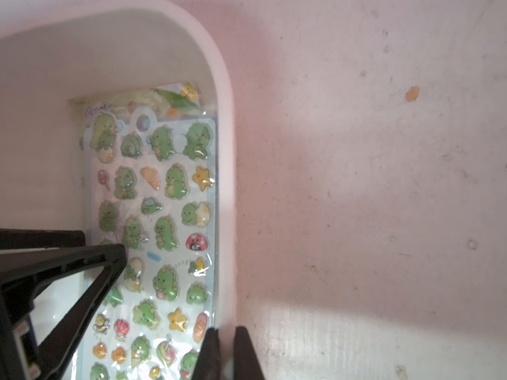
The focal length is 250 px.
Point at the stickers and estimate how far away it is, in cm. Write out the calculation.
Location: (158, 229)
Endpoints: (163, 216), (168, 250)
Size in the image = sqrt((168 - 163)^2 + (250 - 216)^2) = 34 px
Physical size: about 2.1 cm
Depth = focal length * physical size / size in the image = 250 * 2.1 / 34 = 15.4 cm
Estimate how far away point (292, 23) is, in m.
0.150
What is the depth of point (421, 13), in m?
0.134
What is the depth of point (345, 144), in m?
0.141
